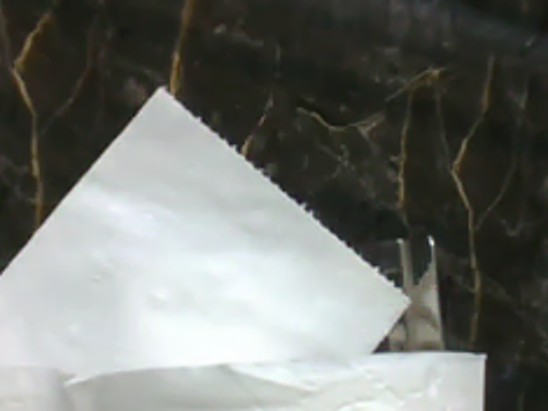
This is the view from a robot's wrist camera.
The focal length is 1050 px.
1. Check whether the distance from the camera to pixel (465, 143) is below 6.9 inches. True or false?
False
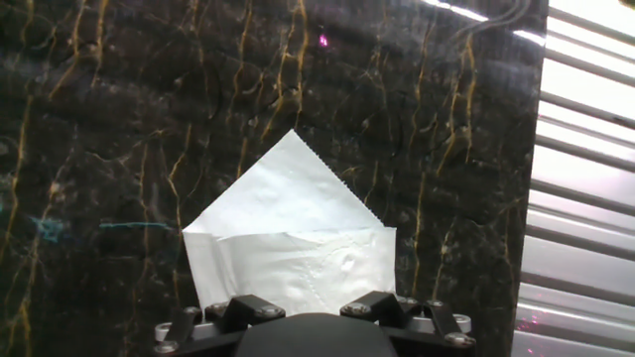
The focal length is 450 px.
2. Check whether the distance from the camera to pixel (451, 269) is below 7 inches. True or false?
False
